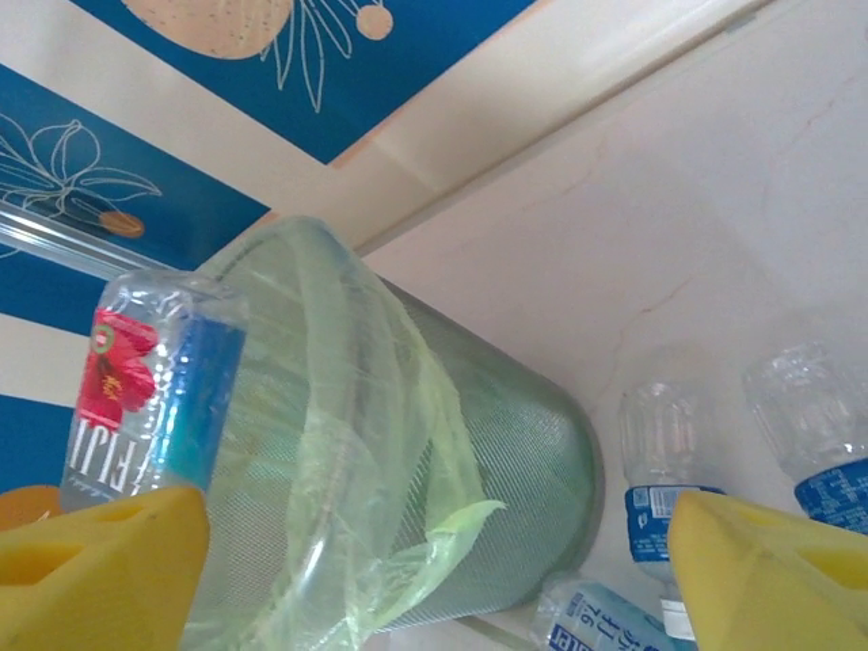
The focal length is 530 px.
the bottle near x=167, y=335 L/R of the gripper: left
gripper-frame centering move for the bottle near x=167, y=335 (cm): left: 11.3 / down: 3.2
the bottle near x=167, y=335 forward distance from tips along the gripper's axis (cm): 12.7
